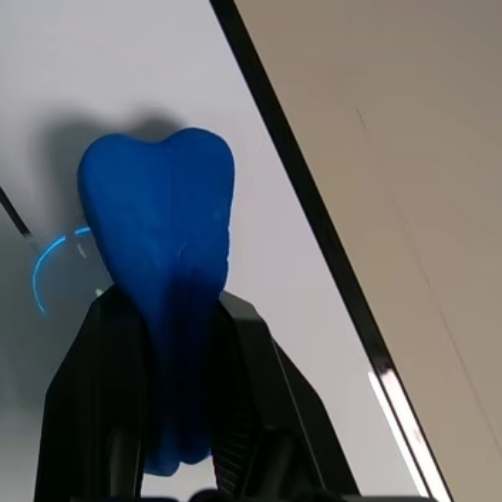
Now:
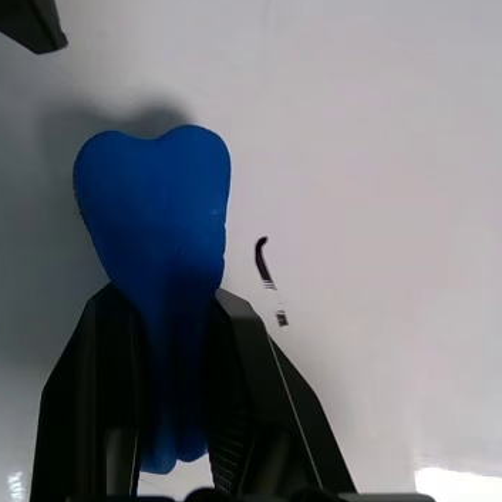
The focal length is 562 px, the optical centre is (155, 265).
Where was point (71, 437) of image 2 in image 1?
on the gripper
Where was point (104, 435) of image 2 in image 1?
on the gripper
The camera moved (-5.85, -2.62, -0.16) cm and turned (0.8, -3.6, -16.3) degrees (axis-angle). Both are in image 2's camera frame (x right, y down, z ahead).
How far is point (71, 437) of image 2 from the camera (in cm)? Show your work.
Same point in image 1: it moves with the camera, so can't triangulate
Depth by eye ≈ 8.2 cm
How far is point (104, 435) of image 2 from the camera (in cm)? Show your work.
Same point in image 1: it moves with the camera, so can't triangulate
Depth by eye ≈ 8.2 cm
